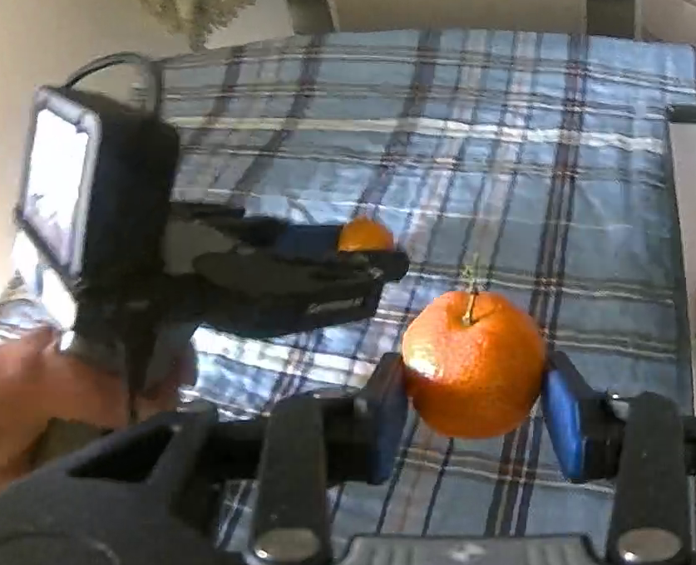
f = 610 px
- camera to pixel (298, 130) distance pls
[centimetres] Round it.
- 50 cm
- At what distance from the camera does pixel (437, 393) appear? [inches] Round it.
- 5 in
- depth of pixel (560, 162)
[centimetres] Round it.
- 40 cm
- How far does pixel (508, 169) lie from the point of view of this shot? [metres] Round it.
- 0.41 m
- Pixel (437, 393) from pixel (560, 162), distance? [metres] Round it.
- 0.31 m
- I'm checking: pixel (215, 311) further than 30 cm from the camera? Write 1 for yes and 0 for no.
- 0
